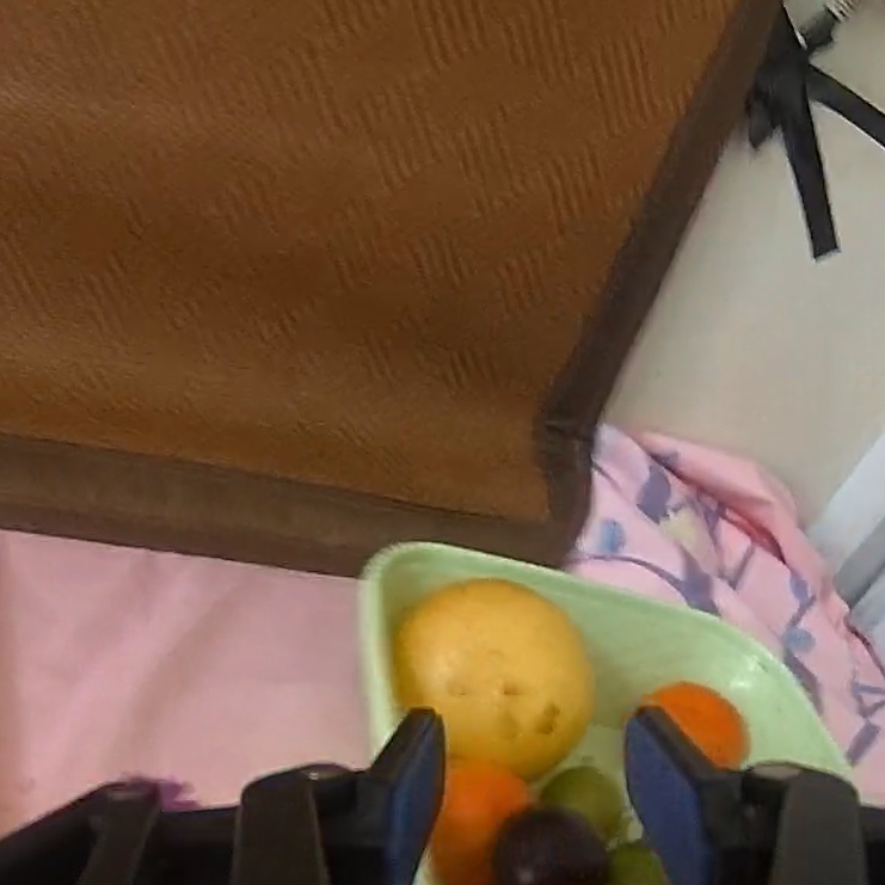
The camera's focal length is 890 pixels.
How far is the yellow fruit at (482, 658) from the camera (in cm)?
25.6
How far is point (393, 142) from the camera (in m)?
0.313
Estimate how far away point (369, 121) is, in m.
0.304
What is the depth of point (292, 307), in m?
0.344
